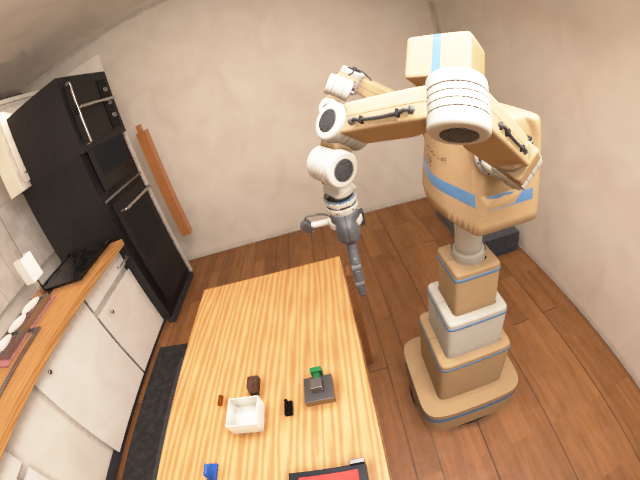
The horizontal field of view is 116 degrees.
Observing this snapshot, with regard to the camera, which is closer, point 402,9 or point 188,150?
point 402,9

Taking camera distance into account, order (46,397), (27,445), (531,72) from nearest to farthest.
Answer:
(27,445), (46,397), (531,72)

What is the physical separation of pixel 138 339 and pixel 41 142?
66.89 inches

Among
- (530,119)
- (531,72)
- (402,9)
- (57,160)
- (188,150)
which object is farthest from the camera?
(188,150)

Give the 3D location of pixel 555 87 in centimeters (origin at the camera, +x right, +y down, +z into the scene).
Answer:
(133.5, -86.4, 129.0)

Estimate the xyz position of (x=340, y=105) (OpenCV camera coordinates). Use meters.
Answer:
(0.033, -0.214, 0.469)

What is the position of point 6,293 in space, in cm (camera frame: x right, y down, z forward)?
(-275.9, 47.1, 176.5)

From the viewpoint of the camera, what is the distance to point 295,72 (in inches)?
100.20

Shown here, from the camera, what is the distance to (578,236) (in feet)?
4.80

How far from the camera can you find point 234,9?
85.95 inches

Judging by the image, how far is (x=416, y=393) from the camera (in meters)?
1.34

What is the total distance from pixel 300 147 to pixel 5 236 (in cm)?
301.9

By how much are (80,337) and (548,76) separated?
10.539 ft

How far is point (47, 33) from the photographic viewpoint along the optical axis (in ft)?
4.57

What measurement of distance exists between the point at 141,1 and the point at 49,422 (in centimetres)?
313.5

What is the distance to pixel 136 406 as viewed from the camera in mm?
1800

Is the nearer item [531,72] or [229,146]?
[531,72]

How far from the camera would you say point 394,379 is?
1.63 metres

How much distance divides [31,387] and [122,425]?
0.81m

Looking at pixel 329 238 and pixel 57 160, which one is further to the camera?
pixel 329 238

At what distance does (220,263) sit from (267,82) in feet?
6.14

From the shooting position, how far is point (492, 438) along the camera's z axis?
115.3cm

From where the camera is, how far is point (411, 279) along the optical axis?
2287 millimetres
